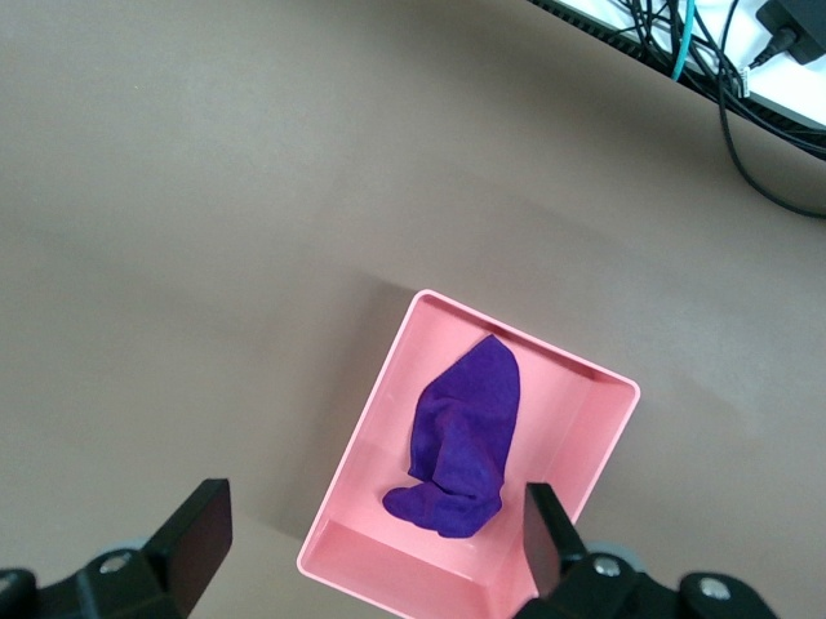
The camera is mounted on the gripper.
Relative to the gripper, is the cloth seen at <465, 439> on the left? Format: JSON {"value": false}
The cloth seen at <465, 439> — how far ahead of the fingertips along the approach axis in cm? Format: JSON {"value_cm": 37.5}
